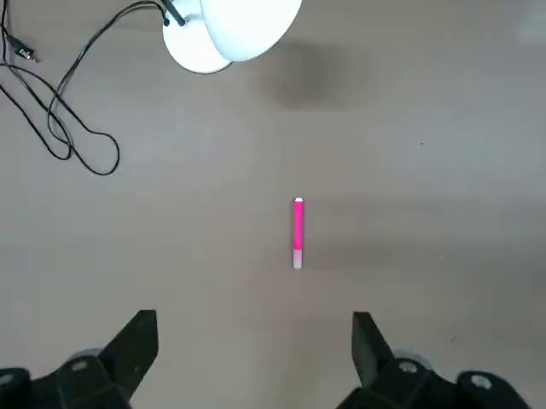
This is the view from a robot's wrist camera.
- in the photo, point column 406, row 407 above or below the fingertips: below
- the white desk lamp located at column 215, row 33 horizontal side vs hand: left
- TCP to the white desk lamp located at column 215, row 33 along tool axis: 204 millimeters
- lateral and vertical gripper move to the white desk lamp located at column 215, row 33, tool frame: left 55 millimeters, up 205 millimeters
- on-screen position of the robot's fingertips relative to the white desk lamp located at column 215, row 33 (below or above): below
